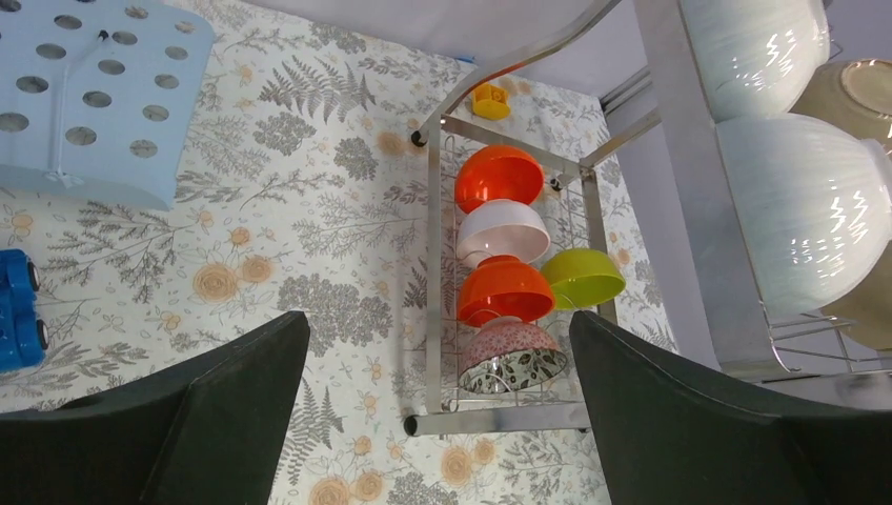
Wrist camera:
| estimated depth of the floral cloth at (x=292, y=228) | 503 mm |
| end effector lateral offset to the white bowl at (x=503, y=228) | 63 mm to the right |
| the white bowl at (x=503, y=228) along-axis offset from fingertips | 265 mm |
